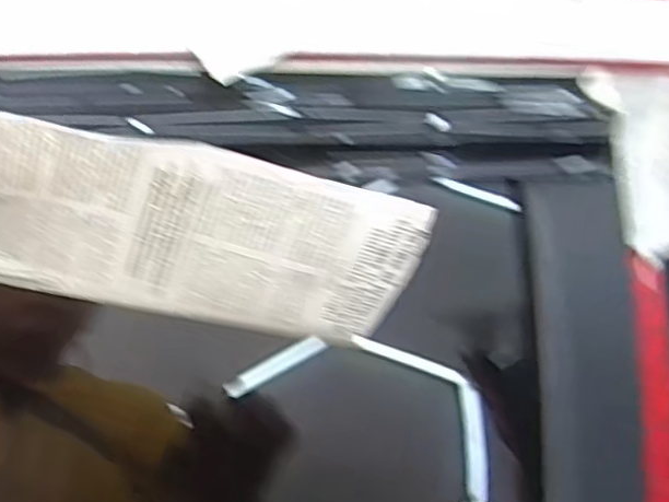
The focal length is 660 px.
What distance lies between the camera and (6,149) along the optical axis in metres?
0.300

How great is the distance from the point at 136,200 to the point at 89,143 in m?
0.044

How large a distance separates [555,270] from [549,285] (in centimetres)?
1.1

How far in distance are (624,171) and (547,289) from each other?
0.112 metres

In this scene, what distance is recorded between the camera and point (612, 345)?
52.8 cm

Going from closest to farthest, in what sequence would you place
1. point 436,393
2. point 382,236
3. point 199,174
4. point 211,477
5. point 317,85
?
point 199,174, point 382,236, point 317,85, point 211,477, point 436,393

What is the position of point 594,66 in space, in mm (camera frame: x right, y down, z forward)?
(168, -128, 505)

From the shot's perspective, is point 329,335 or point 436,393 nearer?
point 329,335

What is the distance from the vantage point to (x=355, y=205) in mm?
363

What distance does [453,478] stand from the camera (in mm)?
1376

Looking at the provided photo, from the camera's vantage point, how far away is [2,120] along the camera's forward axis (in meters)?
0.290

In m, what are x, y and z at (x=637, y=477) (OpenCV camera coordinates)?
(0.207, 0.162, 0.558)

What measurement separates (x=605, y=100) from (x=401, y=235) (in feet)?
0.679

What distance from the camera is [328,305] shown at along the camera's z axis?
1.345 ft

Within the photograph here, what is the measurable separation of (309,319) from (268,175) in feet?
0.348

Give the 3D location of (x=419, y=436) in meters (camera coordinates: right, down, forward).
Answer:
(0.148, 0.364, 1.403)

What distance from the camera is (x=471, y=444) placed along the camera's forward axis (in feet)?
4.474

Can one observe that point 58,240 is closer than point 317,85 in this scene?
Yes

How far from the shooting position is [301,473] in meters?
1.424

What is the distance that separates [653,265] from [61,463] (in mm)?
591

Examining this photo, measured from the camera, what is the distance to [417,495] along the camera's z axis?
4.581 ft

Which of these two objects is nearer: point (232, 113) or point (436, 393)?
point (232, 113)

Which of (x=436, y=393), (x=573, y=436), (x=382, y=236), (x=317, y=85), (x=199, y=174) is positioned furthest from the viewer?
(x=436, y=393)
